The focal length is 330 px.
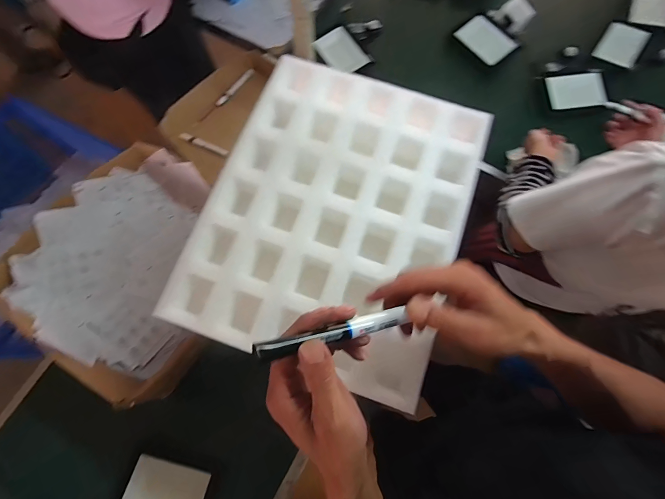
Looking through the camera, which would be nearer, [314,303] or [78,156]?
[314,303]

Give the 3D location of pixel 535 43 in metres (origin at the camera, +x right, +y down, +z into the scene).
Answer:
(0.580, -0.588, 0.942)

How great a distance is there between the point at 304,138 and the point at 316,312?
30.0cm

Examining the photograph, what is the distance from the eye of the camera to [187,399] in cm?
71.5

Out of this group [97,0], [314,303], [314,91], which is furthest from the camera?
[97,0]

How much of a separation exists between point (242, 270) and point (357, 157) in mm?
219

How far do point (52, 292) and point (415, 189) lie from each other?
30.00 inches

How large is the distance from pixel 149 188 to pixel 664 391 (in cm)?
93.8

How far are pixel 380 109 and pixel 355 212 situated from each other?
0.168 metres

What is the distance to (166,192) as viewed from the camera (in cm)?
76.4

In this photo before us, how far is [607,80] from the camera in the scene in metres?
0.928

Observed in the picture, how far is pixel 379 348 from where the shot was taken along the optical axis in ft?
1.345

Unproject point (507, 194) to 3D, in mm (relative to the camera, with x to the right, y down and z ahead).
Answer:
(352, -112, 665)

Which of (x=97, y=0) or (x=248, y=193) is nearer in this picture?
(x=248, y=193)

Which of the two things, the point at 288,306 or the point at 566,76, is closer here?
the point at 288,306

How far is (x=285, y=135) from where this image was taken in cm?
47.2

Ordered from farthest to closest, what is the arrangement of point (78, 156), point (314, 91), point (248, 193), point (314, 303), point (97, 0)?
point (78, 156) > point (97, 0) > point (314, 91) > point (248, 193) > point (314, 303)

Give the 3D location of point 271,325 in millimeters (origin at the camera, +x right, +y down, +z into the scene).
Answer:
(-73, 91, 396)

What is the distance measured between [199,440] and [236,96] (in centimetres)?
87.9

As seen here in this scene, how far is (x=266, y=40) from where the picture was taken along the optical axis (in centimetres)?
103.2

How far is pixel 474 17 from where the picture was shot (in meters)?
1.009

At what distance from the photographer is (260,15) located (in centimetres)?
104.2

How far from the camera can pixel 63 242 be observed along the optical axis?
70.3 centimetres
